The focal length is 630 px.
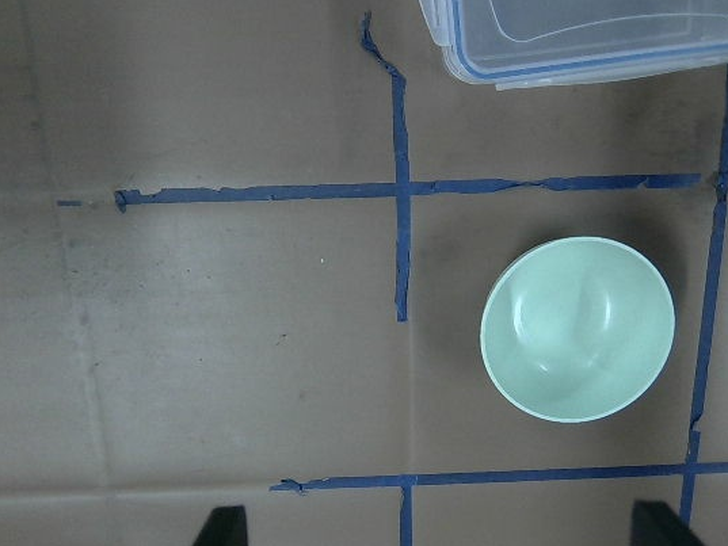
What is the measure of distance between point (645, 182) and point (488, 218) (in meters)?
0.119

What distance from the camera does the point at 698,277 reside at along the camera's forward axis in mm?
470

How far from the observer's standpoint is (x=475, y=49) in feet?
1.193

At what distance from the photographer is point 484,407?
49.7 centimetres

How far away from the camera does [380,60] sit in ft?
1.437

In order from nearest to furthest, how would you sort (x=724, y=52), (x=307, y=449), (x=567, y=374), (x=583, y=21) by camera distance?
(x=724, y=52)
(x=583, y=21)
(x=567, y=374)
(x=307, y=449)

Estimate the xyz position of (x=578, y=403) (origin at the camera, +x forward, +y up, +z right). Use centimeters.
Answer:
(45.3, -9.6, 15.8)

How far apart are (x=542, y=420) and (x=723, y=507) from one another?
0.593 ft

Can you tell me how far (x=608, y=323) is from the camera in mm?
470

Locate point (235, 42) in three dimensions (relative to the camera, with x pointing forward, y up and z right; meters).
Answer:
(0.437, 0.158, -0.088)

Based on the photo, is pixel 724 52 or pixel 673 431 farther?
pixel 673 431

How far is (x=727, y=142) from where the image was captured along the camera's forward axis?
0.446m

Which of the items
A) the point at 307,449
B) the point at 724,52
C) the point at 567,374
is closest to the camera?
the point at 724,52

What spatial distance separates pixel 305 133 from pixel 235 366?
18.7 centimetres

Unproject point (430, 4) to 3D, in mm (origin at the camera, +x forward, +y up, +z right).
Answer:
(376, 160, 40)

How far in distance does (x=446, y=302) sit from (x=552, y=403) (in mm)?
108

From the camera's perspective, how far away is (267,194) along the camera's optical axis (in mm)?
460

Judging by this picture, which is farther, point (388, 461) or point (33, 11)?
point (388, 461)

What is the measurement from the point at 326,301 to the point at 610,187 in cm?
22.9

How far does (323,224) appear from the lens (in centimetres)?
46.5

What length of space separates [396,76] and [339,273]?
14.7 centimetres

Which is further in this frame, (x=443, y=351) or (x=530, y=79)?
(x=443, y=351)

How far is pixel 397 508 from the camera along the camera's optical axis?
1.703ft
